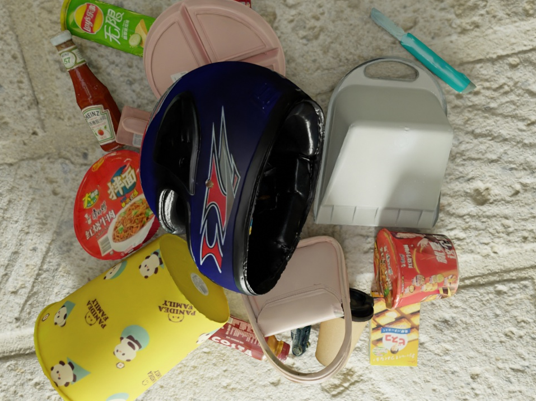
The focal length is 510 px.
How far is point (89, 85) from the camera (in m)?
0.84
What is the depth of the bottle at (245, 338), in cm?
96.5
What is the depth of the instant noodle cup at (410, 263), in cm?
87.4
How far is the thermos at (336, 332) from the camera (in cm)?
93.2
